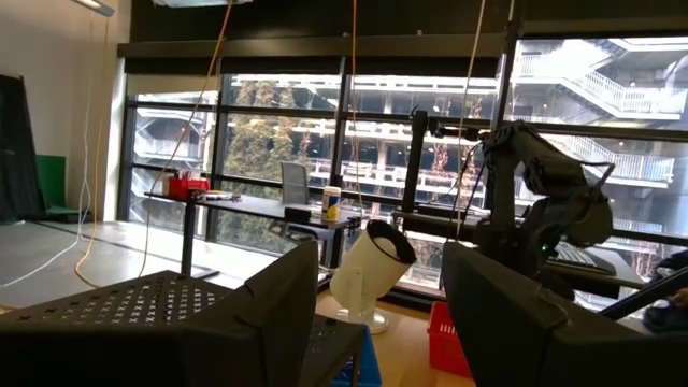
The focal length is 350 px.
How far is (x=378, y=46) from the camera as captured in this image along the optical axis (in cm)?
298.4

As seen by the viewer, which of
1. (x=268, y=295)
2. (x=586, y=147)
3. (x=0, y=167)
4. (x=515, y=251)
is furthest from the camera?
(x=0, y=167)

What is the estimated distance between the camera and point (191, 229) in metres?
2.830

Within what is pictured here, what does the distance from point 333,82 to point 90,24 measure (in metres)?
2.833

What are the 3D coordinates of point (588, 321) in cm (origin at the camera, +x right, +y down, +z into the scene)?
(4.2, 2.2, 6.0)

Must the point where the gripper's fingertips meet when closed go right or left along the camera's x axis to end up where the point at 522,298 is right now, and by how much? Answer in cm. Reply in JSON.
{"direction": "right", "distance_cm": 2.5}

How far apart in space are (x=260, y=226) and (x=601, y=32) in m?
3.239

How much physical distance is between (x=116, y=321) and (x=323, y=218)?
6.228ft

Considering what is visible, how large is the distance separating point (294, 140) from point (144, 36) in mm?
2118

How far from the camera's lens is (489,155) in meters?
0.765

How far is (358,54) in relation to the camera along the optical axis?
10.003 ft

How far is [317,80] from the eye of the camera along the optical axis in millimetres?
3277

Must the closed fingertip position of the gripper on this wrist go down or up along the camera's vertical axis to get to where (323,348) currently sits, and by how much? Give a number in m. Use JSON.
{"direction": "down", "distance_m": 0.093}

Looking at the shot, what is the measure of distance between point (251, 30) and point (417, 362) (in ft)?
11.770

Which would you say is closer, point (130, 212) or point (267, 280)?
point (267, 280)

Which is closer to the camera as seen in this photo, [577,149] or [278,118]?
[577,149]

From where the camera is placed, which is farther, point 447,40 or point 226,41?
point 226,41

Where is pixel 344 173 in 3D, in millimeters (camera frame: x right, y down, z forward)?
(-25, -218, 3254)

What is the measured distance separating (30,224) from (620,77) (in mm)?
5895

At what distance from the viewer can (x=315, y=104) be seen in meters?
3.307

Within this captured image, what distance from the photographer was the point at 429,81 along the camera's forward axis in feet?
9.670

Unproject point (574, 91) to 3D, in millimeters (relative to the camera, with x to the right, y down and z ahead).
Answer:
(1737, -803, 2634)

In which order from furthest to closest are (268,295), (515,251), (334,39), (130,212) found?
(130,212) > (334,39) > (515,251) > (268,295)

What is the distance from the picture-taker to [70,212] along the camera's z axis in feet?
12.831

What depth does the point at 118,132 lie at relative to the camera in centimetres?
406.4

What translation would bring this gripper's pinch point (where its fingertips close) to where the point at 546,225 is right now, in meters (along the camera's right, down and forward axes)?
(0.283, 0.022, 0.399)

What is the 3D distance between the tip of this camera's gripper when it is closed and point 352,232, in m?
2.283
